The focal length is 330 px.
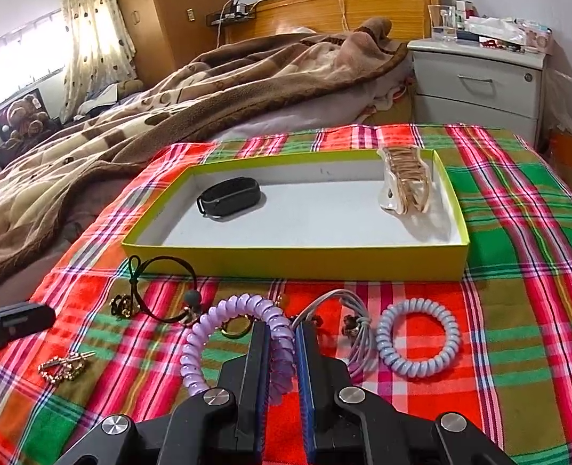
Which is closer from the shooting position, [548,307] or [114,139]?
[548,307]

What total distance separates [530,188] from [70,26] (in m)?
2.801

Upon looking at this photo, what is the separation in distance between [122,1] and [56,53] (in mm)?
645

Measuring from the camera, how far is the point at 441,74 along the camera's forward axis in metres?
0.779

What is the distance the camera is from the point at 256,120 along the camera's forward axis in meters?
0.660

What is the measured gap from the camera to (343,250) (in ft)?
0.683

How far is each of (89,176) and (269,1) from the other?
5.299 feet

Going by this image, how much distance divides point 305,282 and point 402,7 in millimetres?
1329

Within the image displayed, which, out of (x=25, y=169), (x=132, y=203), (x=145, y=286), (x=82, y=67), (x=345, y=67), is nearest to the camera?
(x=145, y=286)

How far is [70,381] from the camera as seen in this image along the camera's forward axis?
0.615ft

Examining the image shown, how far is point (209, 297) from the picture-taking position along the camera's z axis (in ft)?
0.782

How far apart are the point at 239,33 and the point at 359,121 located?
59.00 inches

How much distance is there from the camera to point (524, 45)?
25.40 inches

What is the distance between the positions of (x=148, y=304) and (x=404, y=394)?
19.9 cm

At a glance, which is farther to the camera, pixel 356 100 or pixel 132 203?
pixel 356 100

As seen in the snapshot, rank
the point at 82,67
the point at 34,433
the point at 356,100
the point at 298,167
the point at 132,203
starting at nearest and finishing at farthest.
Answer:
the point at 34,433
the point at 298,167
the point at 132,203
the point at 356,100
the point at 82,67

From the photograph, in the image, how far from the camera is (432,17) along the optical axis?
30.18 inches

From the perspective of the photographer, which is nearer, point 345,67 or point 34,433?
point 34,433

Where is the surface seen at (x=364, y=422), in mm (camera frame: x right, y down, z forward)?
(19, 44, 66)

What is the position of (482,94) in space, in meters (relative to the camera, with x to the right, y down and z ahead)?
(0.533, -0.383, 0.722)

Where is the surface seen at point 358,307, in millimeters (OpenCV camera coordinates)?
(43, 44, 187)

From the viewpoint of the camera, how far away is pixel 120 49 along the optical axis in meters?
2.069

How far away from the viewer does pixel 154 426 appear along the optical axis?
66mm
